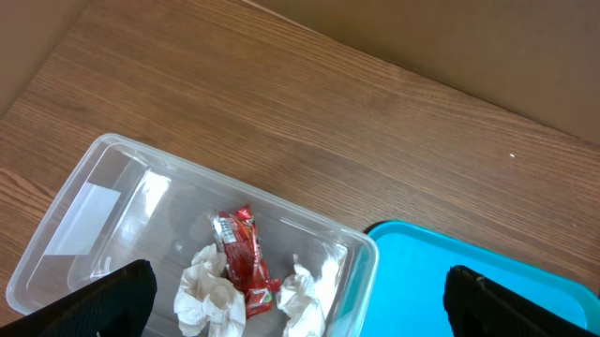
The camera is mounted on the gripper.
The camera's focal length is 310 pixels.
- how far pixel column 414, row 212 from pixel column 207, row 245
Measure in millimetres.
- 274 mm
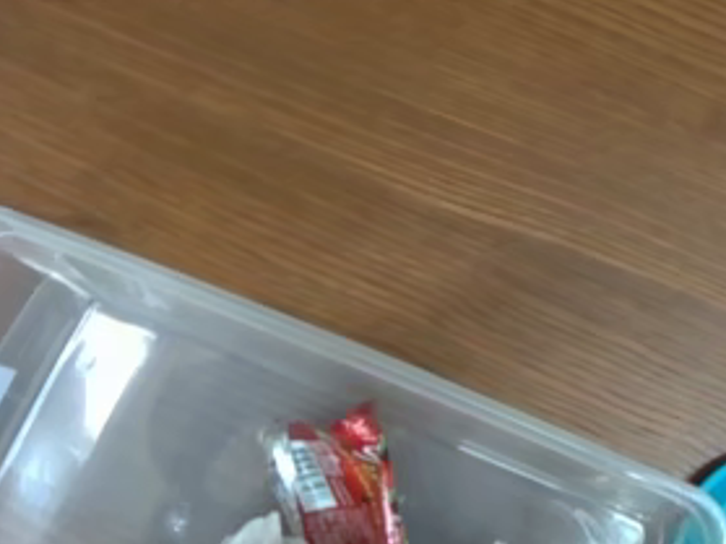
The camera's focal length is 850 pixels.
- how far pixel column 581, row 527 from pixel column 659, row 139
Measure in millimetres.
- 202 mm
